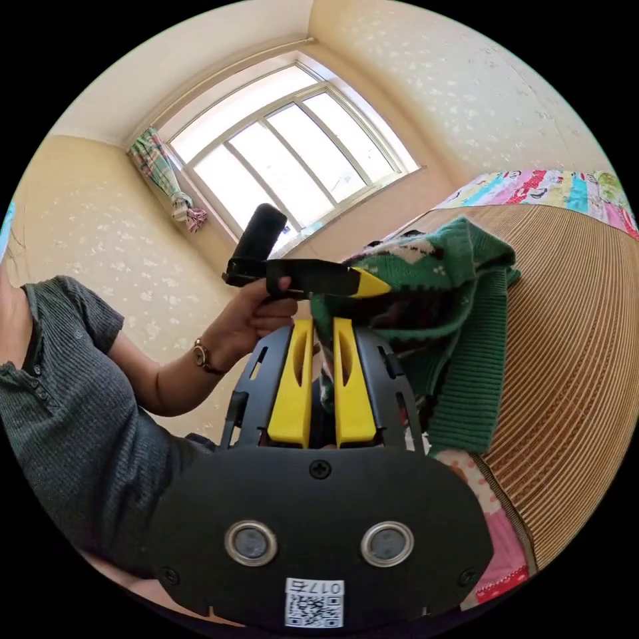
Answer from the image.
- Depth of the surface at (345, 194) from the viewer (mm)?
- Somewhere near 1555 mm.
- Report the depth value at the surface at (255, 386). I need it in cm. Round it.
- Roughly 8 cm.
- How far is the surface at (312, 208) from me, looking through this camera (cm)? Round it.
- It's roughly 159 cm from the lens.
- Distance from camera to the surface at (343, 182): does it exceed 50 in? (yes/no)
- yes
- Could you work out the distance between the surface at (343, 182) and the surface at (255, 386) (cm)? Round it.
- It comes to 205 cm.
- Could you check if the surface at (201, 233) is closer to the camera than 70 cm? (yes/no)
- no
